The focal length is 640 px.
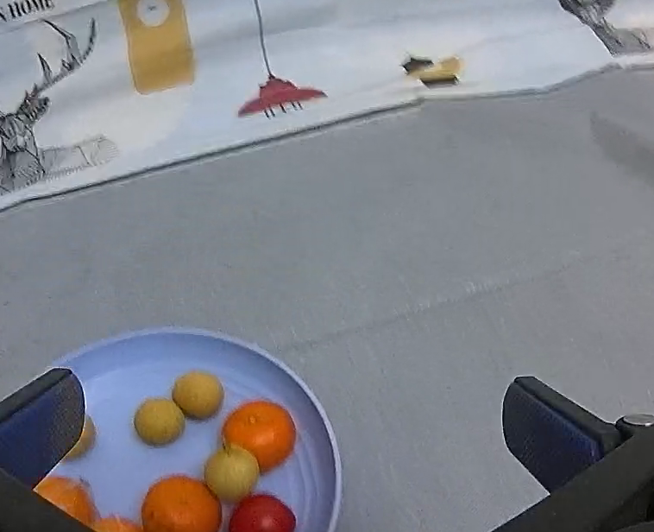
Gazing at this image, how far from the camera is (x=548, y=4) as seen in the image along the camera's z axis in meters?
0.632

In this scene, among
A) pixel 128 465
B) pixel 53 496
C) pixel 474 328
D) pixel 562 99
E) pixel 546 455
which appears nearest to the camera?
pixel 546 455

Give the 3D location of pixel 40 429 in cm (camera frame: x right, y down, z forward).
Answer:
(-5.2, 3.1, 10.7)

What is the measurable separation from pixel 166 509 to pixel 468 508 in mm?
144

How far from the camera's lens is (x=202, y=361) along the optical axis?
36.3 cm

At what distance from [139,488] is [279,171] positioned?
272 millimetres

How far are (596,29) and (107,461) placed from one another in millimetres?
624

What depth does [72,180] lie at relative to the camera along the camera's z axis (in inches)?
20.61

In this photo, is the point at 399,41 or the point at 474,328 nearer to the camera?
the point at 474,328

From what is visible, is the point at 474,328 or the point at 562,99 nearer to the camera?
the point at 474,328

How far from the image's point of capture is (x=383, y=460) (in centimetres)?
32.2

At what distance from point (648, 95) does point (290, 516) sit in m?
0.473

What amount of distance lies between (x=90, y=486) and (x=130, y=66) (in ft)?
1.349

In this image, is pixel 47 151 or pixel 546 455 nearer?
pixel 546 455

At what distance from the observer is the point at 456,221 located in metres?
0.440

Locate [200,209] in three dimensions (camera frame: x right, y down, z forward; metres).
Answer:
(-0.095, -0.042, 0.480)

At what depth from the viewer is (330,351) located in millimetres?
376

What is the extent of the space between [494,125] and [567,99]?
0.079m

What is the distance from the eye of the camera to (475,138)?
0.502 metres

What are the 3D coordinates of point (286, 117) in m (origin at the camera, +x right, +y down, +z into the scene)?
(-0.035, -0.128, 0.551)

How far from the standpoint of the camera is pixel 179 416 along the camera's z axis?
335 mm

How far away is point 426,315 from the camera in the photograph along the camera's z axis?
1.270 ft

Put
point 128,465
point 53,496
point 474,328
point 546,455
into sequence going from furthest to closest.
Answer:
1. point 474,328
2. point 128,465
3. point 53,496
4. point 546,455
